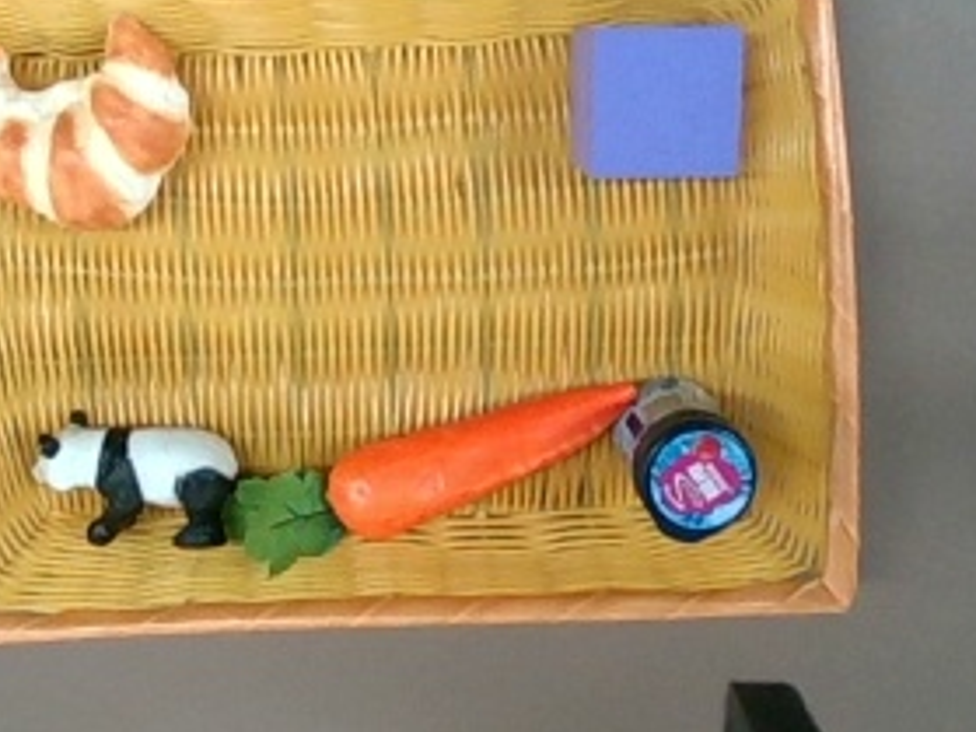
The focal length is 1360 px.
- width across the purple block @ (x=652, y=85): 6.7 cm.
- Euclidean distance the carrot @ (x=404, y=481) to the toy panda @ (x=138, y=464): 11.6 cm.
